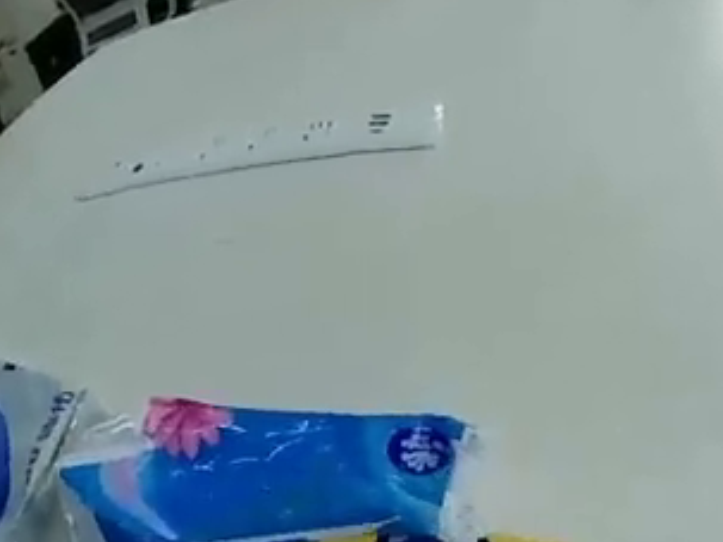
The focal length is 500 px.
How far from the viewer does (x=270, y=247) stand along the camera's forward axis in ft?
1.01

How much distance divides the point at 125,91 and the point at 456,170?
570mm

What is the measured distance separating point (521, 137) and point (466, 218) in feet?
0.31

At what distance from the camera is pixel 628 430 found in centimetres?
17.5

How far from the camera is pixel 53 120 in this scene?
696 mm

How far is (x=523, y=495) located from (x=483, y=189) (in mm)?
189

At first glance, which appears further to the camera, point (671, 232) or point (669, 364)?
point (671, 232)

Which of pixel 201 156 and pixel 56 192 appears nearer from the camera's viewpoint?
pixel 201 156

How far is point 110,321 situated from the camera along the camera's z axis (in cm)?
29.9

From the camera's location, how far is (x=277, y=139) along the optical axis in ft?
1.33

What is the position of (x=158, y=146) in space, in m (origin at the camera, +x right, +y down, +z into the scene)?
(-0.203, -0.125, 0.465)

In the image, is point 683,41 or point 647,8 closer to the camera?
point 683,41

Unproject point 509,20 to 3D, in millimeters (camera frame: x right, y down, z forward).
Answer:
(160, -295, 517)

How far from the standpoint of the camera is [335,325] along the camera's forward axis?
0.25 metres

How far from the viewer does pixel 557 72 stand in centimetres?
40.0

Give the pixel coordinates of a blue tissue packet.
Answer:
(282, 495)

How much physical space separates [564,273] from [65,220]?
427mm

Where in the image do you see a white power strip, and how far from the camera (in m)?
(266,146), 0.402 m

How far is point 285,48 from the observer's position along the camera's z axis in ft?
1.91
